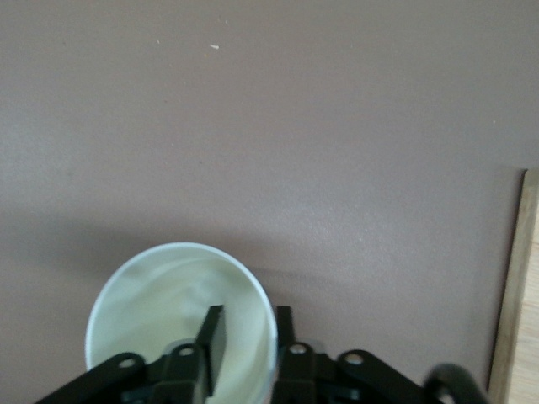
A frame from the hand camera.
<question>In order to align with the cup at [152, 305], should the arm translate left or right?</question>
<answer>left</answer>
